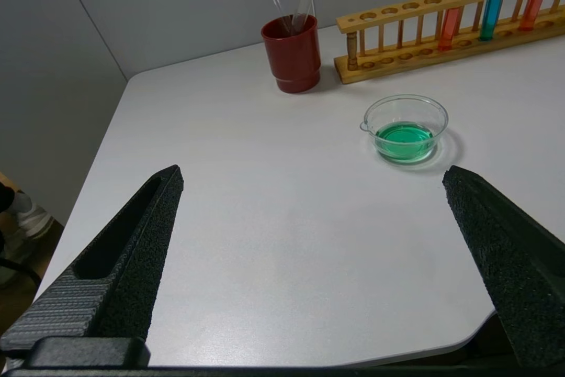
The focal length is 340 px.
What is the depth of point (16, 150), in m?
0.817
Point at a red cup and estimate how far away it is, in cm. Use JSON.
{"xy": [292, 51], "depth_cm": 46.8}
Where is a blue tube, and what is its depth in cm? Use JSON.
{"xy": [492, 17], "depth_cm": 46.6}
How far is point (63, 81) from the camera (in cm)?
70.0
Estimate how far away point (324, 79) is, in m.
0.519
